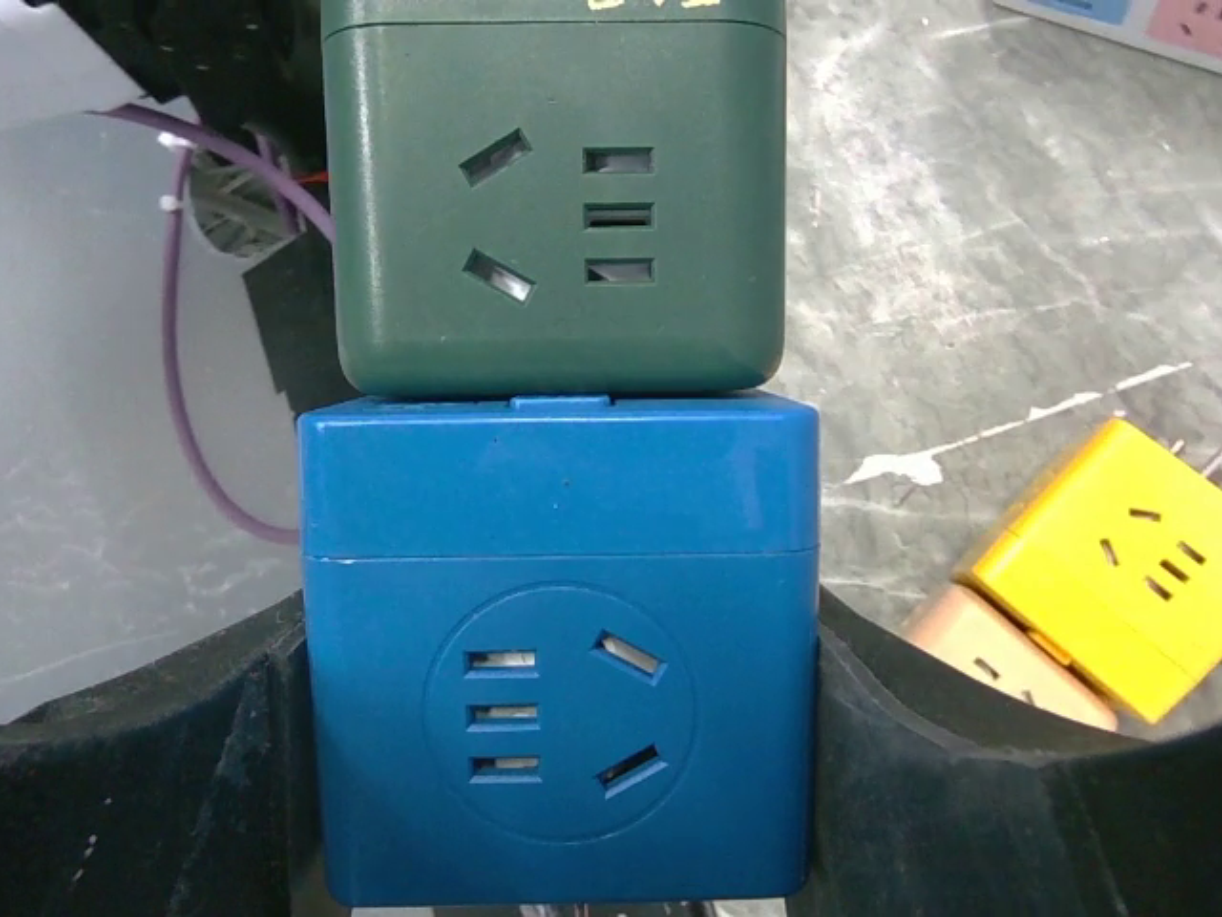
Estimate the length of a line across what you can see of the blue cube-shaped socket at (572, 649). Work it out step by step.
True size ≈ 5.6 cm
Opposite edges: (311, 654), (815, 646)
Size in pixels = sqrt((815 - 311)^2 + (654 - 646)^2) = 504 px
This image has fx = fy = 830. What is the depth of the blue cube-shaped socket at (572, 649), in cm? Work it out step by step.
Distance = focal length * true size / size in pixels = 830 * 5.6 / 504 = 9.2 cm
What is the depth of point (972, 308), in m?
0.29
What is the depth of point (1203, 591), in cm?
21.3
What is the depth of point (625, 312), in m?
0.10
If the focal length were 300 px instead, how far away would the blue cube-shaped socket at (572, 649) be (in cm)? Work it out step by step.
Distance = focal length * true size / size in pixels = 300 * 5.6 / 504 = 3.3 cm
